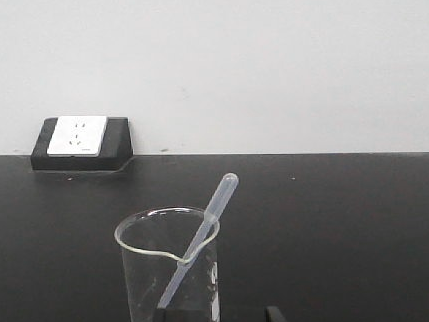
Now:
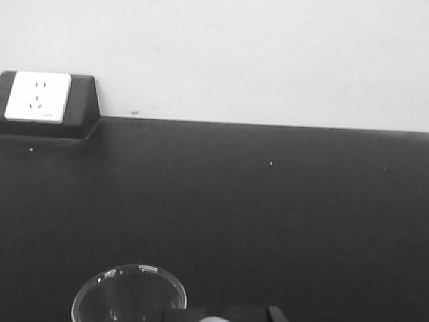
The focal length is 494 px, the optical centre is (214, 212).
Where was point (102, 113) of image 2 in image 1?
[134, 152]
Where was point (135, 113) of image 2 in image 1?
[164, 150]
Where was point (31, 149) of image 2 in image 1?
[70, 178]
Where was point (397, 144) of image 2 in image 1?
[412, 161]
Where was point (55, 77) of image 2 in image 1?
[93, 119]
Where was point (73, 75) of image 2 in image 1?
[109, 117]
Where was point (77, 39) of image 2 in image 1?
[113, 85]
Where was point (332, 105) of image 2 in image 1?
[346, 131]
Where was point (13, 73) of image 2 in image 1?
[55, 119]
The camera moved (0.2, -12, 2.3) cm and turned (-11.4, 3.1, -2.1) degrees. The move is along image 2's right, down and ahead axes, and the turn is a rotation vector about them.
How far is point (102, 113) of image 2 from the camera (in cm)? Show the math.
In image 1: (134, 152)
Lens distortion: small
With the camera's turn undone = (134, 152) rotated by (11.4, -3.1, 2.1) degrees = (106, 44)
Disparity in y = 44 − 113 = -69 px
Pixels from centre = 44 − 212 = -168 px
Depth = (focal length × move down − pixels from centre × move ahead) ÷ disparity = (494 × (-12) − (-168) × 2.3) ÷ (-69) = (-5928 − (-386.4)) ÷ (-69) = -5541.6 ÷ (-69) = 80.3 cm
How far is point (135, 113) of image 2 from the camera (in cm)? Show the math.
In image 1: (164, 150)
Lens distortion: small
With the camera's turn undone = (164, 150) rotated by (11.4, -3.1, 2.1) degrees = (138, 43)
Disparity in y = 43 − 113 = -70 px
Pixels from centre = 43 − 212 = -169 px
Depth = (focal length × move down − pixels from centre × move ahead) ÷ disparity = (494 × (-12) − (-169) × 2.3) ÷ (-70) = (-5928 − (-388.7)) ÷ (-70) = -5539.3 ÷ (-70) = 79.1 cm
